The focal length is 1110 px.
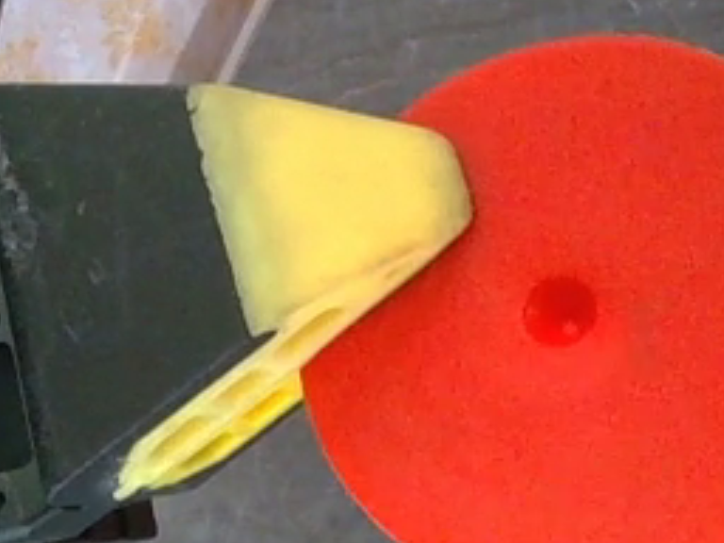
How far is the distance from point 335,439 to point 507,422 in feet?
0.080

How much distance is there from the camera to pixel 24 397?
0.481 ft

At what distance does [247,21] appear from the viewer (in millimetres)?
726

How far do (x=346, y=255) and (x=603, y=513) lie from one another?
45 millimetres

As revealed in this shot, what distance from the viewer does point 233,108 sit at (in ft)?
0.481

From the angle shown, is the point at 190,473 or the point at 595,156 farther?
the point at 190,473

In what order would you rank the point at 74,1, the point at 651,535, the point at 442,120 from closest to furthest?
the point at 651,535 → the point at 442,120 → the point at 74,1

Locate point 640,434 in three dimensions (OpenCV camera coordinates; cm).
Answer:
(3.4, 2.0, 14.1)

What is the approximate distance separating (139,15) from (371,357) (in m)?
0.614

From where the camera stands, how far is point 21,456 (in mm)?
151

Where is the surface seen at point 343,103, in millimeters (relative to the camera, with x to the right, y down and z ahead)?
(-12, -95, 638)

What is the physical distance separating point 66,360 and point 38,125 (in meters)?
0.033

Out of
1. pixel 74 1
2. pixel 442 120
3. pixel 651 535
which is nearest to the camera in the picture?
pixel 651 535

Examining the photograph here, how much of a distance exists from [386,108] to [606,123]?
18.55 inches

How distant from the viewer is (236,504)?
0.586 m

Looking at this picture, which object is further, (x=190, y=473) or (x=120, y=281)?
(x=190, y=473)

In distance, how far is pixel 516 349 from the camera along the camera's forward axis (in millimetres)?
152

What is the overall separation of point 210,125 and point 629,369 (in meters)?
0.062

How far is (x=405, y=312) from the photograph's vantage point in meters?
0.159

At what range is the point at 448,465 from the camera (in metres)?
0.150

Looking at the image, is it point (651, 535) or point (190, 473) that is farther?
point (190, 473)

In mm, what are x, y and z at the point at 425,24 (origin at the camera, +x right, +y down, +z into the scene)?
(33, -135, 622)

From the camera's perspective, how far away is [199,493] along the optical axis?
602mm
